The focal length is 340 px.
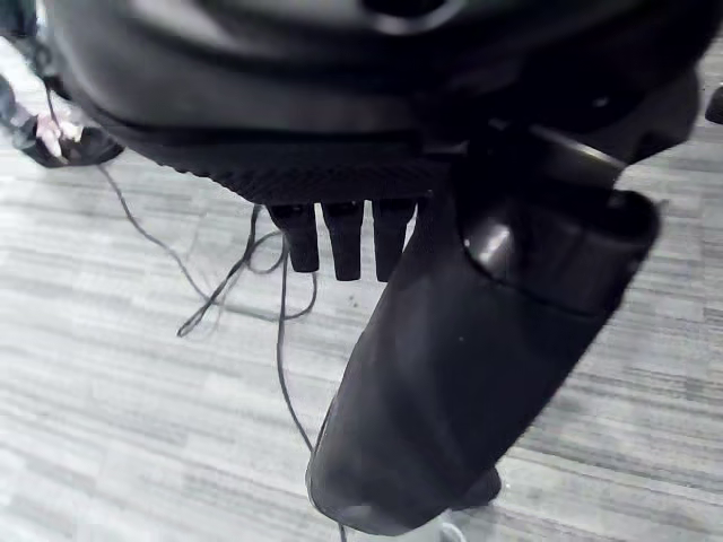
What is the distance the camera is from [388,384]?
7.6 centimetres

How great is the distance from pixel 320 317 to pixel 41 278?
727 mm

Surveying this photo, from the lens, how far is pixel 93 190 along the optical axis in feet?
2.92

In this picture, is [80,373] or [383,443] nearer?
[383,443]

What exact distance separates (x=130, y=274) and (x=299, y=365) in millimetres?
479

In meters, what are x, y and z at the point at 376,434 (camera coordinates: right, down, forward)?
(0.000, 0.038, 0.088)

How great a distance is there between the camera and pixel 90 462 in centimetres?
66.4

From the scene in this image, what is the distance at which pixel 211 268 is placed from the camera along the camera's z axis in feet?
2.51

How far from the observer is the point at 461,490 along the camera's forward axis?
0.10 meters

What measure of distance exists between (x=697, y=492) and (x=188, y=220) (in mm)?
1069

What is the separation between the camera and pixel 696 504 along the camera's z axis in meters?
0.46

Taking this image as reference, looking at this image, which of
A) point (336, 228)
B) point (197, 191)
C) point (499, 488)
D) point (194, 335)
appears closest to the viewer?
point (336, 228)

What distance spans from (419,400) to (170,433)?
2.525 feet

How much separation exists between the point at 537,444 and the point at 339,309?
411mm

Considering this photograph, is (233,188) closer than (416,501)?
Yes

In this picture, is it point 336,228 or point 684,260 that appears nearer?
point 336,228

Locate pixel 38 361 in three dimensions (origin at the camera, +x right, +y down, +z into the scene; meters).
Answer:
(-0.764, 0.171, 0.751)

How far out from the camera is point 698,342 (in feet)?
1.75

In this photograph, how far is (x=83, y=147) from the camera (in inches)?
34.73

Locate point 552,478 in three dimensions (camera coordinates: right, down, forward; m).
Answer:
(0.251, 0.277, 0.488)

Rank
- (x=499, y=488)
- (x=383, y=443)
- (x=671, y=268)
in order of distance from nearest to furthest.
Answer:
(x=383, y=443) → (x=499, y=488) → (x=671, y=268)

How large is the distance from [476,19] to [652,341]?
2.199ft

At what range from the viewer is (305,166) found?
6.1 centimetres
